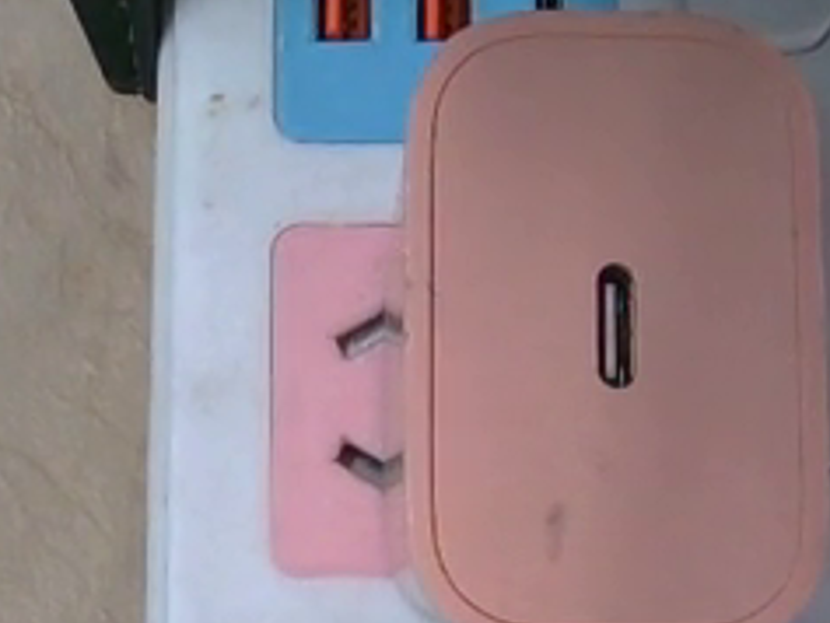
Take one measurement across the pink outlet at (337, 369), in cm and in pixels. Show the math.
Physical size ~ 3.4 cm
Opposite edges: (337, 225), (337, 575)
Apparent size = 575 - 225 = 350 px
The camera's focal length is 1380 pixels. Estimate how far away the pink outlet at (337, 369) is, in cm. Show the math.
Distance from the camera = focal length * physical size / apparent size = 1380 * 3.4 / 350 = 13.4 cm
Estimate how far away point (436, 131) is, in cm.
9.2
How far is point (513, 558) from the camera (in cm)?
8.9
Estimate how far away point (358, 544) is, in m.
0.130
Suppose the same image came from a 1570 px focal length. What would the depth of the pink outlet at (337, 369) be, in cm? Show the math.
Distance from the camera = focal length * physical size / apparent size = 1570 * 3.4 / 350 = 15.3 cm
